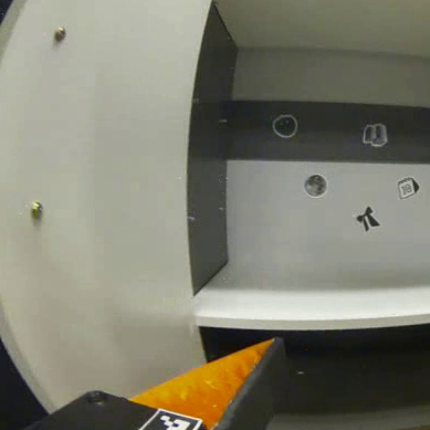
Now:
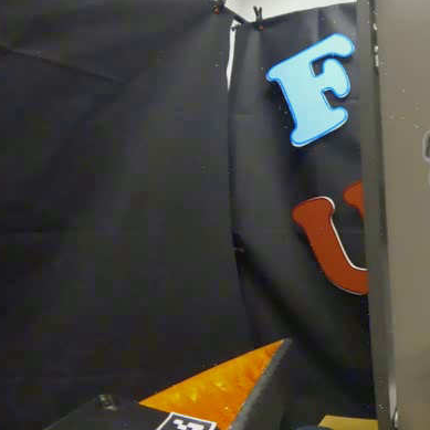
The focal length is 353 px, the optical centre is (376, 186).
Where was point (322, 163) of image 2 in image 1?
hidden
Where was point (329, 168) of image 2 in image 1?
hidden
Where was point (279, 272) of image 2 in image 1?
hidden
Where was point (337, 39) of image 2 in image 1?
out of view
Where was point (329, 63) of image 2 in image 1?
hidden
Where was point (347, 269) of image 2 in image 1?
hidden
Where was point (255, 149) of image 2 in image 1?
hidden
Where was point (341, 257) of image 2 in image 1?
hidden
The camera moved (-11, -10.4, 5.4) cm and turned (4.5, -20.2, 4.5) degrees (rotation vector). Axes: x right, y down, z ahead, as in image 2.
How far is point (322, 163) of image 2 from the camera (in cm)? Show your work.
Same point in image 1: hidden, so can't triangulate
Estimated depth ≈ 100.6 cm
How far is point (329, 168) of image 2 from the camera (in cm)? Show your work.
Same point in image 1: hidden, so can't triangulate
Estimated depth ≈ 99.8 cm
